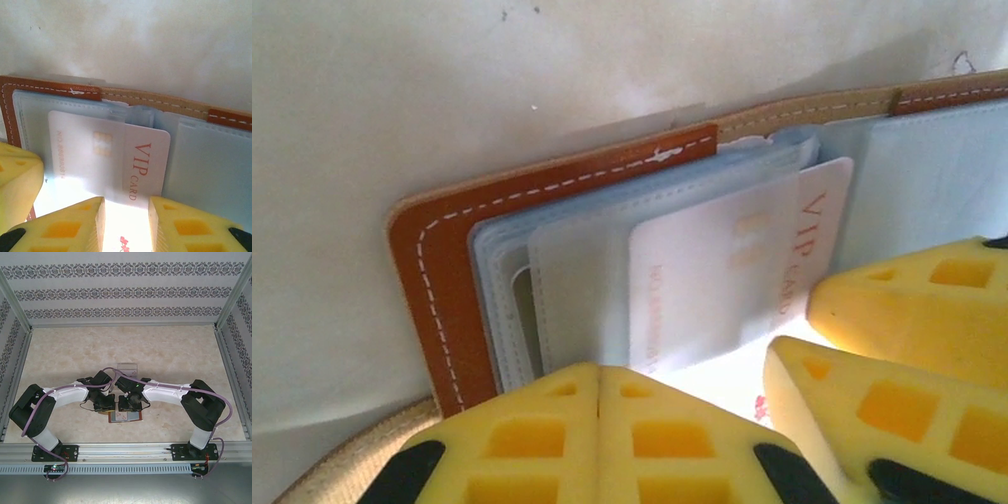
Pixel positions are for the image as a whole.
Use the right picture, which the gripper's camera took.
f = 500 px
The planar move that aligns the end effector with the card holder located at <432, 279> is 1 inch to the left and 1 inch up.
